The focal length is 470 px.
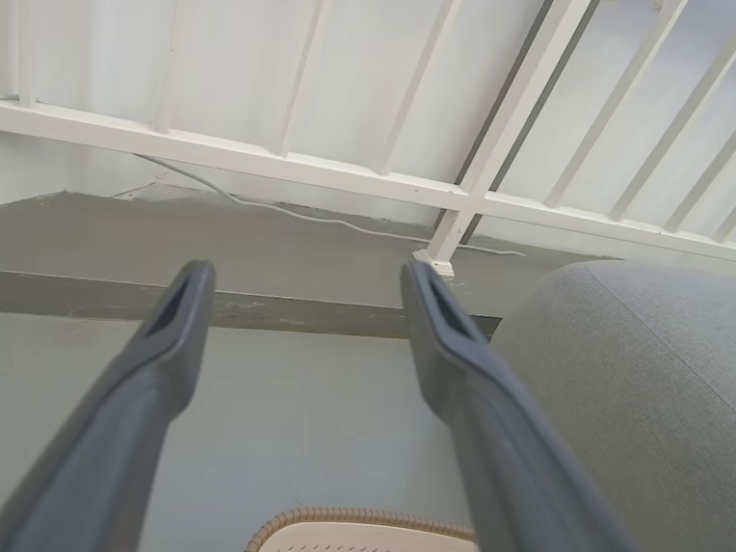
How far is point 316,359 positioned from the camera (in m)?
0.777

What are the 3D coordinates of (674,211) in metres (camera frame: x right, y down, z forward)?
(0.701, -0.151, 1.185)

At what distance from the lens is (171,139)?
661 mm

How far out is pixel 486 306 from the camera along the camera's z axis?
964 mm

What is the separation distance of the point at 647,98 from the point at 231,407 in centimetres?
98.5

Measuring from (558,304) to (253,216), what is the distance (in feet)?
1.872

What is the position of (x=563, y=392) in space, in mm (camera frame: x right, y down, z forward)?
(231, 140, 616)

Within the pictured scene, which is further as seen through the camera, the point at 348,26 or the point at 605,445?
the point at 348,26

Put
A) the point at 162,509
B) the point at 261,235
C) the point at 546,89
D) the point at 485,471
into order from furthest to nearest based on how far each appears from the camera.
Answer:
the point at 546,89 → the point at 261,235 → the point at 162,509 → the point at 485,471

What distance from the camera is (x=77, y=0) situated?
602mm

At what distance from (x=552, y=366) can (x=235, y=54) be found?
74.9 cm

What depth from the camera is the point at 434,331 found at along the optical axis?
85mm

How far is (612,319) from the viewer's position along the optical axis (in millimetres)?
598

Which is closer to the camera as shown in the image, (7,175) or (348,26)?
(7,175)

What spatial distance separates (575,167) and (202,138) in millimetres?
714

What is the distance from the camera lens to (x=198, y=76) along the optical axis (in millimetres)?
845

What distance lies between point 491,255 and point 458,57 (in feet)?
1.497

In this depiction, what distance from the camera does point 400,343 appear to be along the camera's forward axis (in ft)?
2.919

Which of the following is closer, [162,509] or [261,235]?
[162,509]

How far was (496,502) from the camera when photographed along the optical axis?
0.066m

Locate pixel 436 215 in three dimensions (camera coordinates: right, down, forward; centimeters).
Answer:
(16.1, -14.7, 116.4)

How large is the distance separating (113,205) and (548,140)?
940mm

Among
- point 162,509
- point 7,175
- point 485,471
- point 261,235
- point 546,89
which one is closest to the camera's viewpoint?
point 485,471
